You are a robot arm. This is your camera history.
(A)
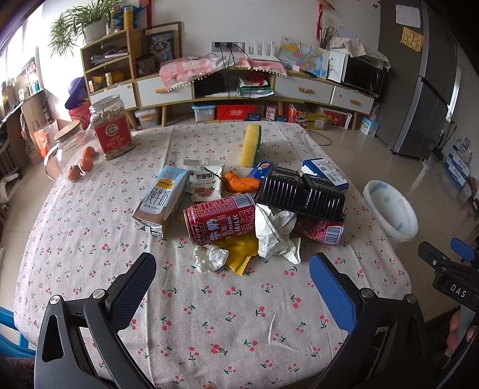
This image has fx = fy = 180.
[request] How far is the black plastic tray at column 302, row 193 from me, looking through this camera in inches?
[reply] 8 inches
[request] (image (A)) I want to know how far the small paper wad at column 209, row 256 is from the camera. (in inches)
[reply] 8 inches
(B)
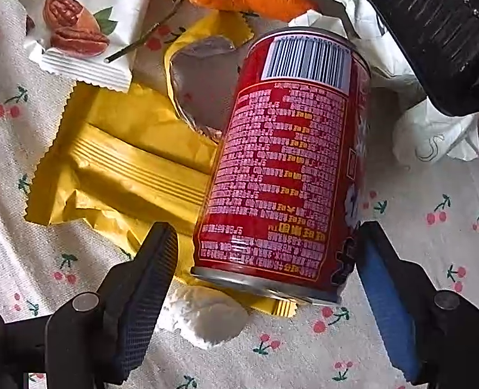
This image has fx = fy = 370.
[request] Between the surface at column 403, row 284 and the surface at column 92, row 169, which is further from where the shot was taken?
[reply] the surface at column 92, row 169
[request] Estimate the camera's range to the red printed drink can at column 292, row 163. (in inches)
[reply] 4 inches
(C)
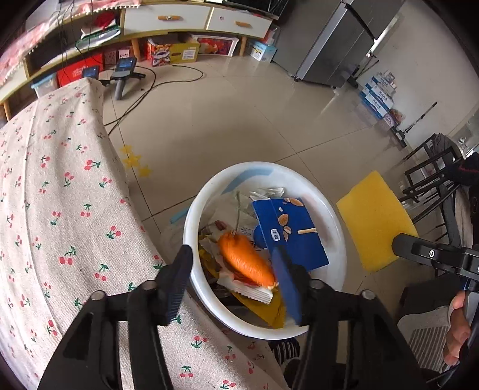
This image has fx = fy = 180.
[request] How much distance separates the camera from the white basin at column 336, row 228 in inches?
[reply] 8 inches
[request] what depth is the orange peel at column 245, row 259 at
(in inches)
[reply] 6 inches
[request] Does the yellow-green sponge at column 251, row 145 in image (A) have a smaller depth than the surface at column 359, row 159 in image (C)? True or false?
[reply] true
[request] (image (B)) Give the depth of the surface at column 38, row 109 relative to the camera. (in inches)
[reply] 5 inches
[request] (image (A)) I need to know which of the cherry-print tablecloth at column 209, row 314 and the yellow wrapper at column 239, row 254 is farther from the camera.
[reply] the yellow wrapper
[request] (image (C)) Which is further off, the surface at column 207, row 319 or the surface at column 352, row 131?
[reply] the surface at column 352, row 131
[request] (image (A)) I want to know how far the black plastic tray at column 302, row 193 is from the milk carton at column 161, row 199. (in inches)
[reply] 7 inches
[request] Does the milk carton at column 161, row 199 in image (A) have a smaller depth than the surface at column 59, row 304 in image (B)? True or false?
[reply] false
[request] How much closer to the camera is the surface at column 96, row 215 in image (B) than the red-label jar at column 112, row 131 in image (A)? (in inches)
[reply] 8 inches
